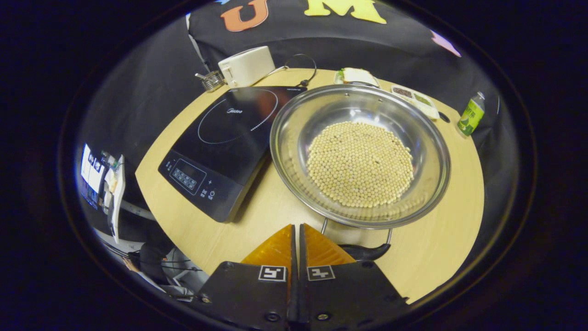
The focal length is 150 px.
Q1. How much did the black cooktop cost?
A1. Can't tell from the photo.

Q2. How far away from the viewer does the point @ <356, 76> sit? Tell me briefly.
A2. Around 347 millimeters.

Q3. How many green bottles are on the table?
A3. One.

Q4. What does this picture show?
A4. A gripper faces a wooden table holding a black induction cooktop, a shiny metal pan filled with small pale round pieces, a white toaster and a green bottle.

